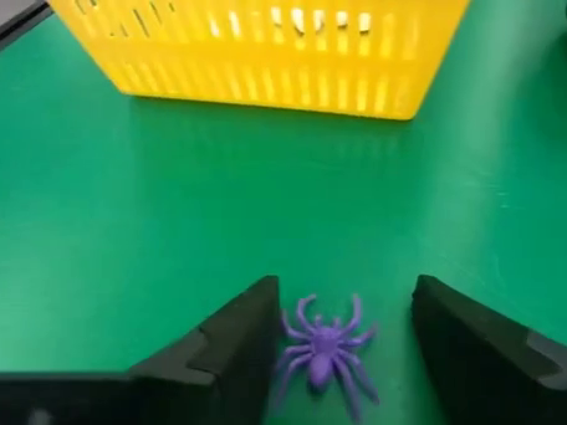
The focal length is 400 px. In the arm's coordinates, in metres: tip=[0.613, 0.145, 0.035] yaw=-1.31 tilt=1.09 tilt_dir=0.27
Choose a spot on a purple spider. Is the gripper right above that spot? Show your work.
Purple spider: pixel (327, 352)
Going straight down, the gripper lands at: (350, 296)
Error right in the picture ≈ -0.007 m
Error up in the picture ≈ -0.017 m
Picture right, in the arm's axes = (cos(yaw), sin(yaw)) = (cos(-1.31), sin(-1.31)) = (0.258, -0.966)
Picture up, in the arm's axes = (-sin(yaw), cos(yaw)) = (0.966, 0.258)
Move = error right · picture right + error up · picture up = -0.007 · (0.258, -0.966) + (-0.017) · (0.966, 0.258) = (-0.018, 0.002) m
Goal = tip + move = (0.613, 0.145) + (-0.018, 0.002) = (0.595, 0.147) m
Length of the move = √((-0.018)² + 0.002²) = 0.018 m
Lined up (within 0.02 m)? 0.018 < 0.02, so yes
